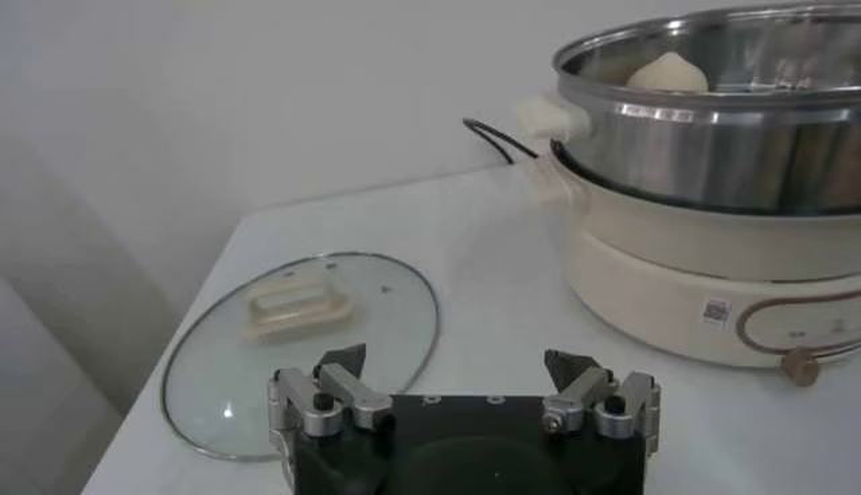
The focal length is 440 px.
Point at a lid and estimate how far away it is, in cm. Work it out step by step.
Pixel: (342, 299)
Edges: (166, 420), (428, 282)
Apparent span = sqrt((428 - 166)^2 + (420 - 282)^2) = 296 px
True span ≈ 27.9 cm
Depth = focal length * true span / apparent span = 440 * 27.9 / 296 = 41.5 cm
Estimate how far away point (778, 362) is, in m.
0.328
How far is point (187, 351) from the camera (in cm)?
46.0
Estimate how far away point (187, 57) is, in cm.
60.8
